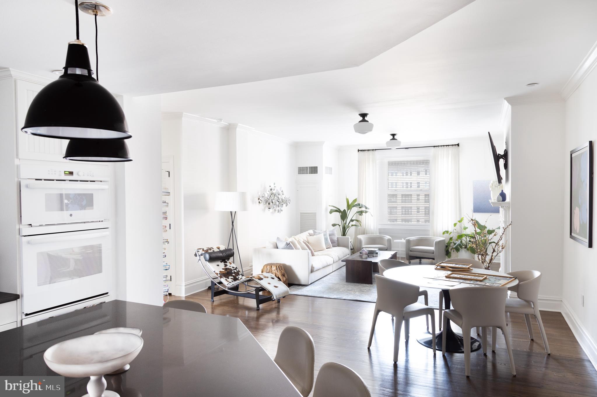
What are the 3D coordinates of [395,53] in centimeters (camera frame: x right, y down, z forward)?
(86, -128, 328)

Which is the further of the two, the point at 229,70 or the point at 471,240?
the point at 471,240

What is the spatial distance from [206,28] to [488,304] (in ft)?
9.70

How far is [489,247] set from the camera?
810cm

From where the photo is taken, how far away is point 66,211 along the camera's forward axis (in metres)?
3.04

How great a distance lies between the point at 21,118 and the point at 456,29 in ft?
11.0

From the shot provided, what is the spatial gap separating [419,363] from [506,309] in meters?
0.97

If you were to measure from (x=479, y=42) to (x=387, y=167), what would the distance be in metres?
6.66

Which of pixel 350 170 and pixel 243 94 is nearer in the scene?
pixel 243 94

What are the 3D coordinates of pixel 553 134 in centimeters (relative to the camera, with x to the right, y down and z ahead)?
(328, -83, 479)

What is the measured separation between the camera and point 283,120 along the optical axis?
6.29 meters

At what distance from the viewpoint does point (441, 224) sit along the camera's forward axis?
8.81 m

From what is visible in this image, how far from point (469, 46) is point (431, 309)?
2399 mm

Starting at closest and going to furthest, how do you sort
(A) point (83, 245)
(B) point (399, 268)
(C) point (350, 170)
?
(A) point (83, 245) < (B) point (399, 268) < (C) point (350, 170)

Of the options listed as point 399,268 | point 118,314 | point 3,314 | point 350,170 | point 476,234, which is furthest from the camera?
point 350,170

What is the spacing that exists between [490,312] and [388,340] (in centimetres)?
114

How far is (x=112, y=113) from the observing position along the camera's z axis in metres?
1.26

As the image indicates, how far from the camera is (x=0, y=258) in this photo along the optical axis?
2.80m

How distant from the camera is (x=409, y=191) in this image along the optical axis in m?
9.42

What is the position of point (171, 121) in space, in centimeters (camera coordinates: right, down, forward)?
(-193, -117, 563)

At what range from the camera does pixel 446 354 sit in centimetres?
353

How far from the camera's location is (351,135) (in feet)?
26.8
